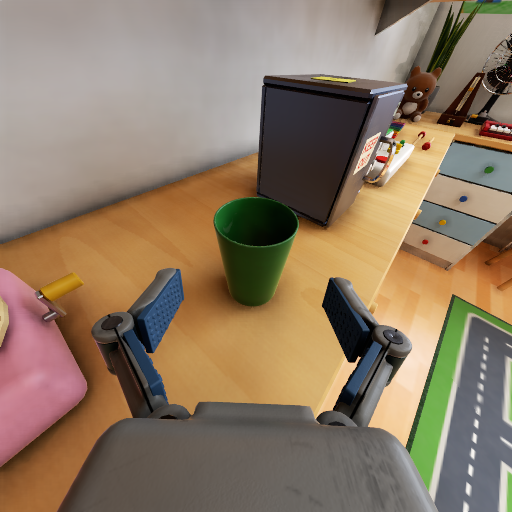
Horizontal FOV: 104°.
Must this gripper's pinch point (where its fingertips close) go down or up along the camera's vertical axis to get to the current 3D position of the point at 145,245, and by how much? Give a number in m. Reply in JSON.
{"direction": "up", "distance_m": 0.036}

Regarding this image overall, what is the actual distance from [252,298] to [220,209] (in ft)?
0.314

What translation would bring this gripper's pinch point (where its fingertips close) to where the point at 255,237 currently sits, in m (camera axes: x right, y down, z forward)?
(0.000, -0.043, 0.094)

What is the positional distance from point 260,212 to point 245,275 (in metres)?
0.071

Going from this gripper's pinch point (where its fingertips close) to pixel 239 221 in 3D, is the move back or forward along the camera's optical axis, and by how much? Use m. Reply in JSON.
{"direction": "forward", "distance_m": 0.075}

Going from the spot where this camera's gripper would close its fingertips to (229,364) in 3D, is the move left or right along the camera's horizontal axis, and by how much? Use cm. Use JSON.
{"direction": "left", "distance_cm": 2.3}

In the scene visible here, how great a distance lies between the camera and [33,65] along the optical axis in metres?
0.225

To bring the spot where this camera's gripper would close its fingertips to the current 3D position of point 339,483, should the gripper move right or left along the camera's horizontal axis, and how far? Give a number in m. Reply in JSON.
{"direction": "right", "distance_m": 0.017}

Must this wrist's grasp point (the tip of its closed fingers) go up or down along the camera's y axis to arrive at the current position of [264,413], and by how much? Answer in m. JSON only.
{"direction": "down", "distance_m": 0.020}

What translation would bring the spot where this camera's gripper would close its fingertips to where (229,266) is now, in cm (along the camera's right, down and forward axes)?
(-2.3, -1.2, 4.4)

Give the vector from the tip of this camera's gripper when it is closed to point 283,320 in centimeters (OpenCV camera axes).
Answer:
(3.1, 4.9, 8.0)

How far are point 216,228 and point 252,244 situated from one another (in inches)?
3.18

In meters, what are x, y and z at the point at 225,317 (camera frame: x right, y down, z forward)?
(-0.033, 0.066, 0.214)

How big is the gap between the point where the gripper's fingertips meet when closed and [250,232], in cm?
10.1

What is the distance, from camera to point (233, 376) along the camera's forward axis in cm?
17.5

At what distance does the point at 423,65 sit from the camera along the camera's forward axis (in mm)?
1289

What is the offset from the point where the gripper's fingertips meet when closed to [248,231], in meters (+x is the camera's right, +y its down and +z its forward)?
(-0.007, -0.049, 0.087)

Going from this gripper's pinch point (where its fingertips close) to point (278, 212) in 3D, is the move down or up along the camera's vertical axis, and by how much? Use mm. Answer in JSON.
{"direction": "up", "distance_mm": 65}

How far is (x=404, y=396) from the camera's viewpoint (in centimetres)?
80.3

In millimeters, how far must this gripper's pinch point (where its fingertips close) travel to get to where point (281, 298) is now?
108
